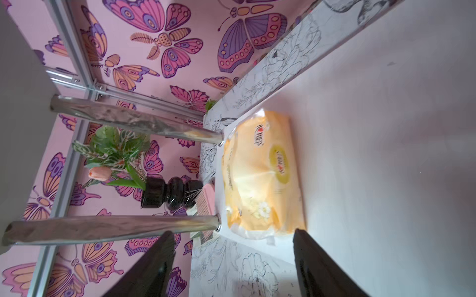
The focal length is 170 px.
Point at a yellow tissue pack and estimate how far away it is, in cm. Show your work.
Location: (263, 199)
Edges: (252, 115), (268, 236)
Apparent span = √((268 - 252)² + (236 - 115)²) = 122 px
Actual span ≈ 13.0 cm
Depth = focal length · actual span / apparent span = 170 · 13.0 / 122 = 18.1 cm
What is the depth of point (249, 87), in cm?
43.4
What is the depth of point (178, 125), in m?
0.322
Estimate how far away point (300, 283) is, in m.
0.087
